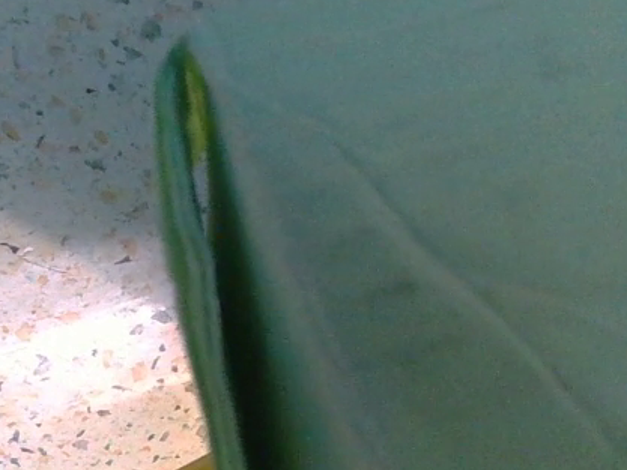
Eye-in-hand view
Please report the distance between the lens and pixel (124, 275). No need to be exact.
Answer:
around 5 inches
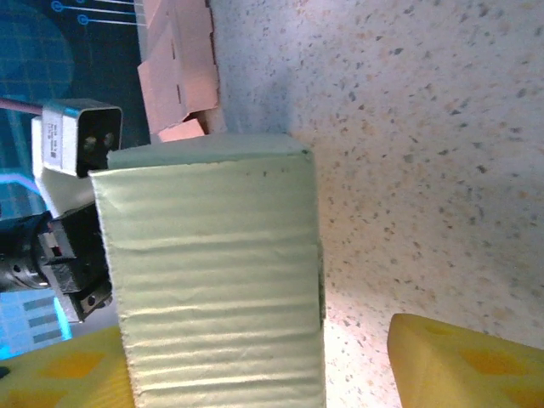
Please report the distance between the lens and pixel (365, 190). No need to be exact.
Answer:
around 6 inches
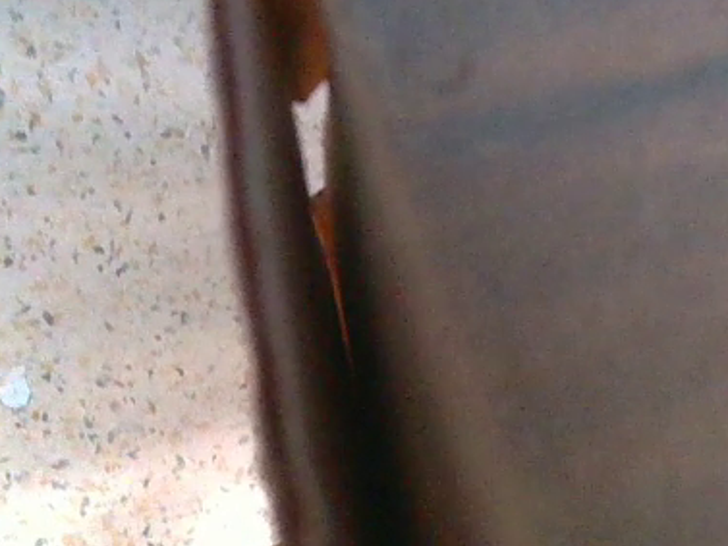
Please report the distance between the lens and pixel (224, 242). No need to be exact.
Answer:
around 9 inches
